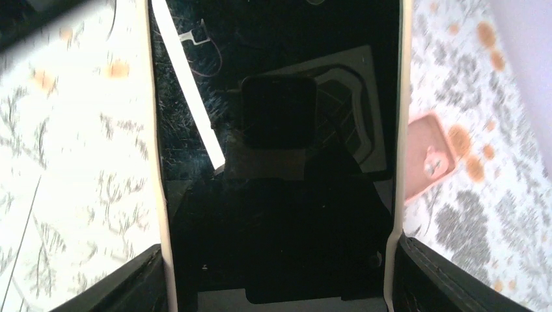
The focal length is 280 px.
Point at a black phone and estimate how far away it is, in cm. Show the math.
Pixel: (278, 97)
Opposite edges: (279, 75), (279, 149)
Size in pixels = 149 - 75 = 74 px
True size: about 2.0 cm
Distance = focal length * true size / size in pixels = 280 * 2.0 / 74 = 7.6 cm
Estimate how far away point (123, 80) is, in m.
0.211
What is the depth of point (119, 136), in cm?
20.4
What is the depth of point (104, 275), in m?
0.188
